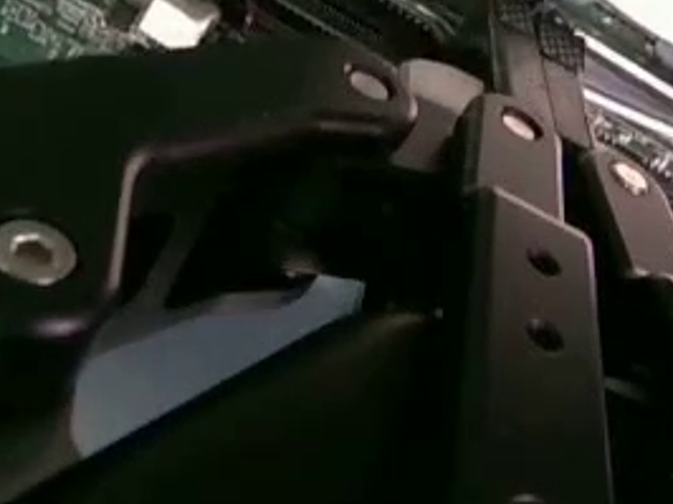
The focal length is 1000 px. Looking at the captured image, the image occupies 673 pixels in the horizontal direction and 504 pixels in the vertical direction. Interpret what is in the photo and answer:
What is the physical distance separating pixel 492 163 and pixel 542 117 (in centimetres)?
1.9

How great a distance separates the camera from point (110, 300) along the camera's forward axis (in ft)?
0.24

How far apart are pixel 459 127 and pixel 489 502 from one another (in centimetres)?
5.8

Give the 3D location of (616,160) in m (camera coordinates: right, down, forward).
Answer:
(0.035, -0.011, 0.124)

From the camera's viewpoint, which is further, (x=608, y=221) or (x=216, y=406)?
(x=608, y=221)

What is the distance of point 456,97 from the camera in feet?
0.41

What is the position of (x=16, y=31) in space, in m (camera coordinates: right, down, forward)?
(-0.054, -0.037, 0.171)

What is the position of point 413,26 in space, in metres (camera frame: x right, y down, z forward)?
(0.013, -0.037, 0.159)

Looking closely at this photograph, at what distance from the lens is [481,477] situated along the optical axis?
68mm

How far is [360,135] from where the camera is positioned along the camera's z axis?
0.343ft

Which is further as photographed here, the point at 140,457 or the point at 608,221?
the point at 608,221

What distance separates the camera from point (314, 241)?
111 millimetres

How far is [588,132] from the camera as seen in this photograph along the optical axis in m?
0.13

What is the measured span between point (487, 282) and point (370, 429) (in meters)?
0.02

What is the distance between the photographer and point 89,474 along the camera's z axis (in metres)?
0.07

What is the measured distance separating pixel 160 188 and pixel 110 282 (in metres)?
0.02

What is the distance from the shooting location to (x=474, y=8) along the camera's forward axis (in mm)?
153

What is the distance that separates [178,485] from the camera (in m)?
0.07

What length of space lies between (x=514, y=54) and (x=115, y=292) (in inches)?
3.04

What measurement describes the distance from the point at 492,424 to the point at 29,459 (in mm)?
32
